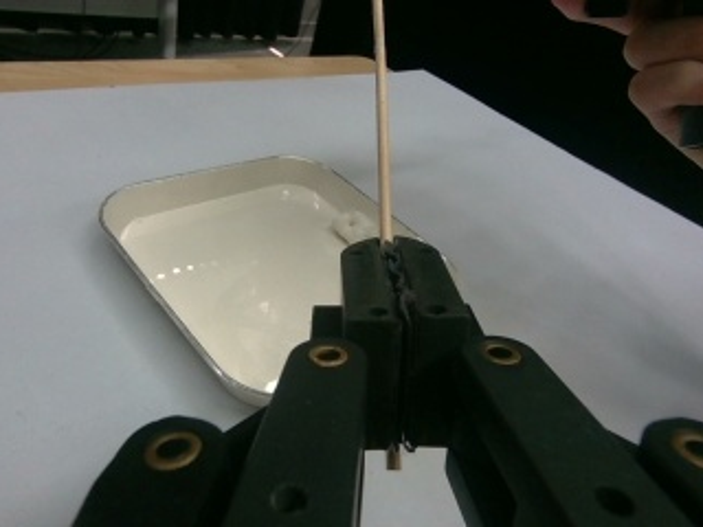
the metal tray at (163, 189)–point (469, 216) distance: 21.5 cm.
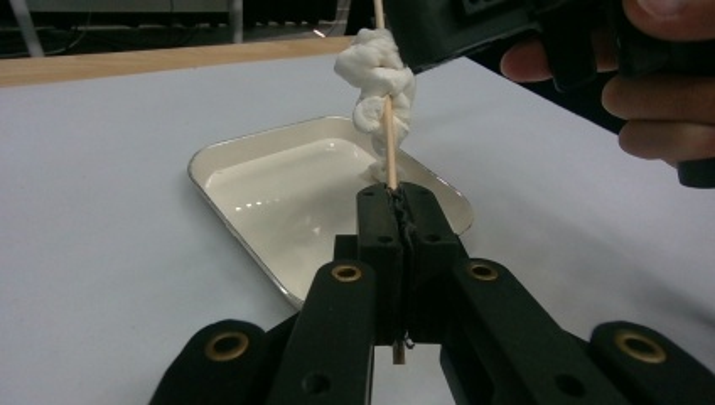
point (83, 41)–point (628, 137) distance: 198.9 cm.
